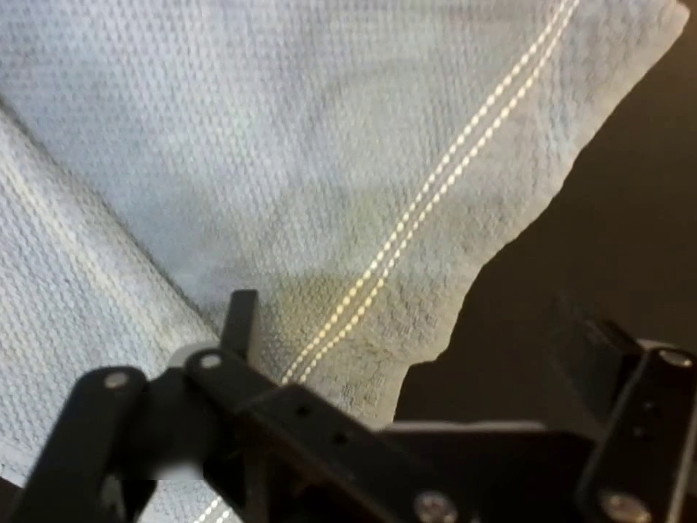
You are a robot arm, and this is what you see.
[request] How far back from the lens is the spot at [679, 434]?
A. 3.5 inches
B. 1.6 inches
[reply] A.
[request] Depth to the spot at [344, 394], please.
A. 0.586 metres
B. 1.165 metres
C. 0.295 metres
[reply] C.
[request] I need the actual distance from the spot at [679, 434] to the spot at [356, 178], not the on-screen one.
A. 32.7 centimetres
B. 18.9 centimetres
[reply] B.
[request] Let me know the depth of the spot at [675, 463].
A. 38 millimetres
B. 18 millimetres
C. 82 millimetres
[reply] C.
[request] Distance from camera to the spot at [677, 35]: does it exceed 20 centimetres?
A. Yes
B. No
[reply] A.
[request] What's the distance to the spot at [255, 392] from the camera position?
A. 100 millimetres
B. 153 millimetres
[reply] A.
